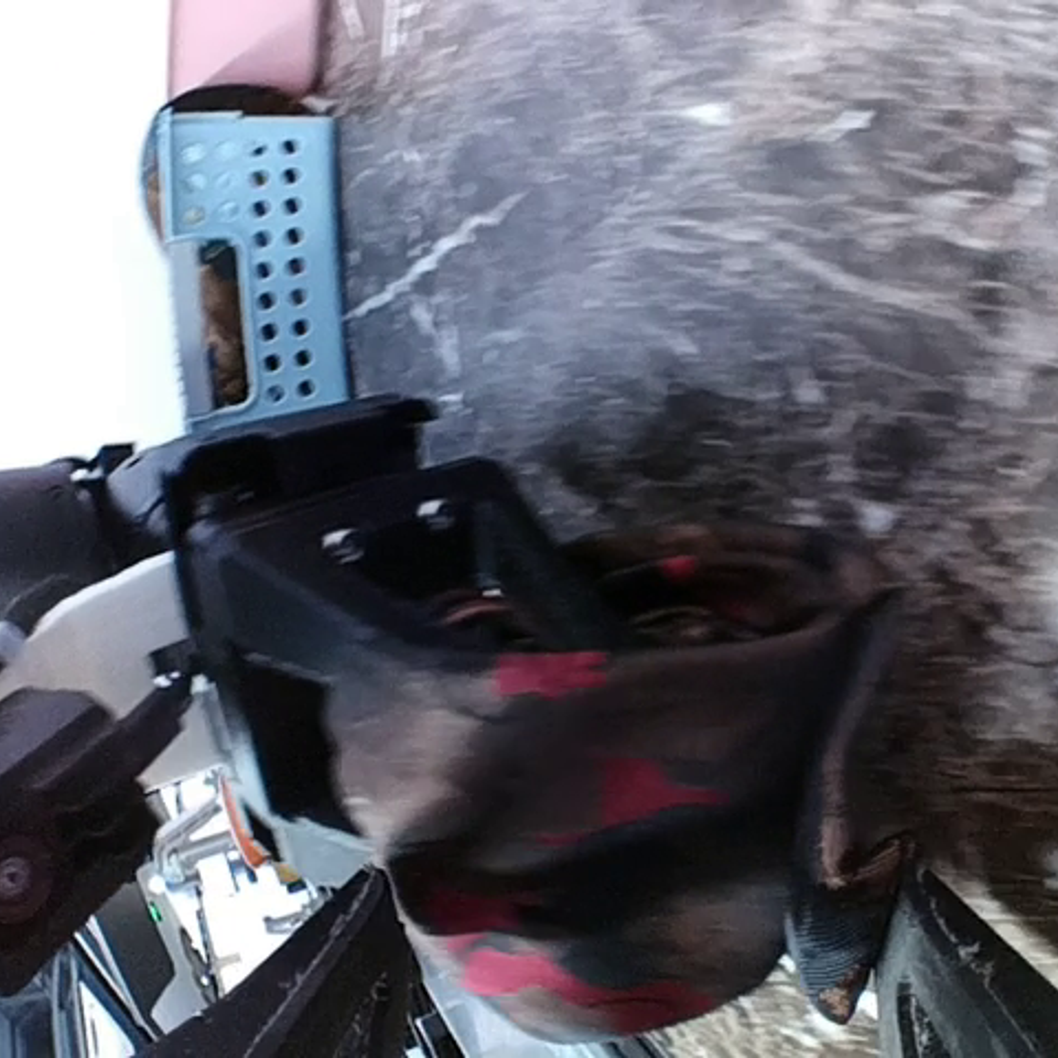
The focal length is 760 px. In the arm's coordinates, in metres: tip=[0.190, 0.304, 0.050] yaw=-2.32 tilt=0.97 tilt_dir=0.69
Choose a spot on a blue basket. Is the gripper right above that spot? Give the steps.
Blue basket: at (245, 181)
Where the gripper would land: (853, 794)
Error right in the picture: about -0.307 m
Error up in the picture: about 0.135 m
Picture right, in the arm's axes = (cos(yaw), sin(yaw)) = (cos(-2.32), sin(-2.32)) = (-0.681, -0.732)
Picture up, in the arm's axes = (-sin(yaw), cos(yaw)) = (0.732, -0.681)
Move = error right * picture right + error up * picture up = -0.307 * (-0.681, -0.732) + 0.135 * (0.732, -0.681) = (0.308, 0.133) m
Target = tip + move = (0.190, 0.304) + (0.308, 0.133) = (0.498, 0.437) m
Length of the move = sqrt(0.308^2 + 0.133^2) = 0.335 m
Lined up (within 0.02 m)? 0.335 >= 0.02, so no
